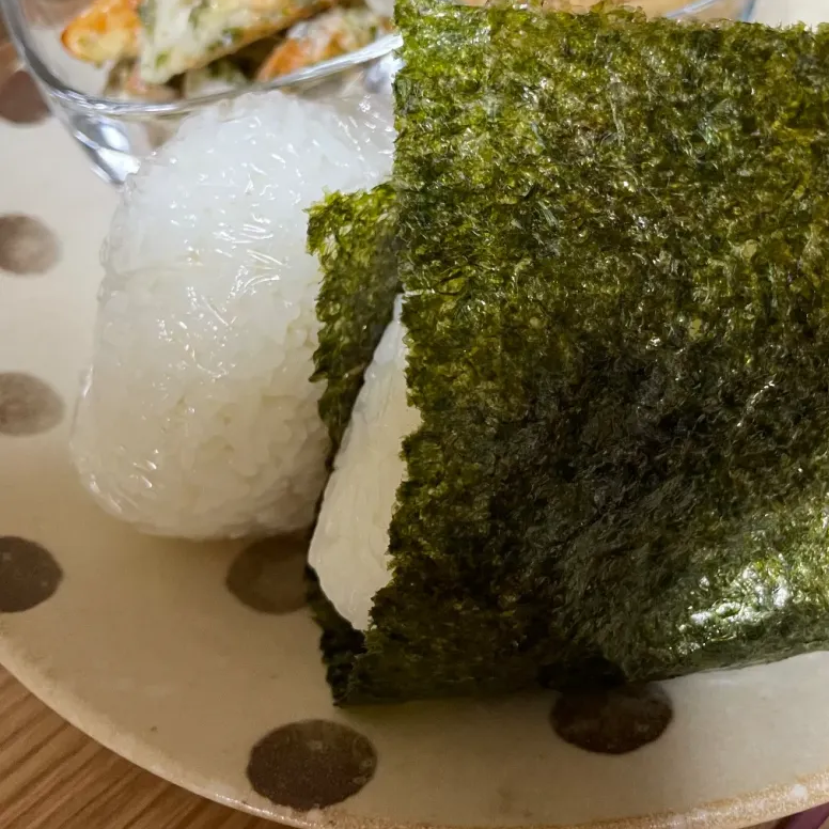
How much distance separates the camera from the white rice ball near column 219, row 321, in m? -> 0.254
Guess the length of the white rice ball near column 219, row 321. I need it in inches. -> 3.0
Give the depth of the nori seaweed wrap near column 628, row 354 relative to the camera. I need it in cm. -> 22.1
